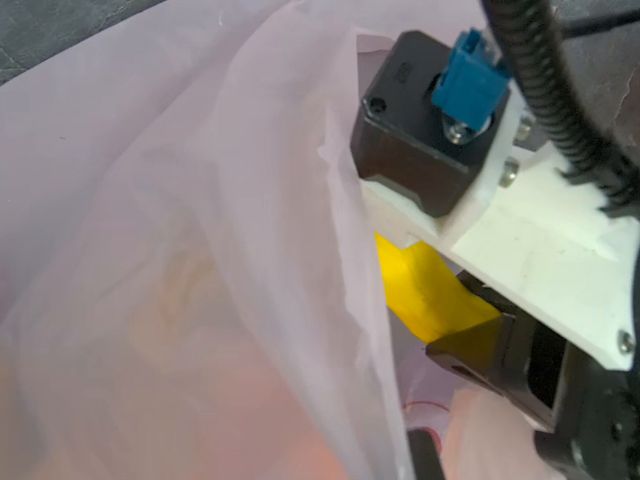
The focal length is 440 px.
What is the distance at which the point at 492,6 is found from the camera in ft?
0.19

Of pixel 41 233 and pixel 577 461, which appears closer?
pixel 577 461

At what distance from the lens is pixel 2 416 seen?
11.00 inches

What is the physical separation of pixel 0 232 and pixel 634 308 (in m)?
0.33

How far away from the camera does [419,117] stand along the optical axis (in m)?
0.11

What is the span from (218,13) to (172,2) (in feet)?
0.10

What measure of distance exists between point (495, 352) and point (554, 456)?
0.03m

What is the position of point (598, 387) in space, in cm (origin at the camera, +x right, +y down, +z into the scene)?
(7.9, 3.9, 11.6)

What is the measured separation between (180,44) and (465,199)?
258mm

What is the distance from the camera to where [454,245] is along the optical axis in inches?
4.68

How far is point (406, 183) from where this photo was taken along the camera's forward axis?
0.386 feet

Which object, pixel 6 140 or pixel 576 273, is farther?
pixel 6 140

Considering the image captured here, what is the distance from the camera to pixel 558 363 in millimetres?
128

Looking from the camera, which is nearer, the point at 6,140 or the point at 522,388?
the point at 522,388

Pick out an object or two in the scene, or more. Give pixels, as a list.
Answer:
- pale-pink plastic bag [96,230]

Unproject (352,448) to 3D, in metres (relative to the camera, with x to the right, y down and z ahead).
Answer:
(0.007, 0.039, 0.091)

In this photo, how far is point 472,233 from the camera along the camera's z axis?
11.7 centimetres

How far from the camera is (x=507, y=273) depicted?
0.11 meters
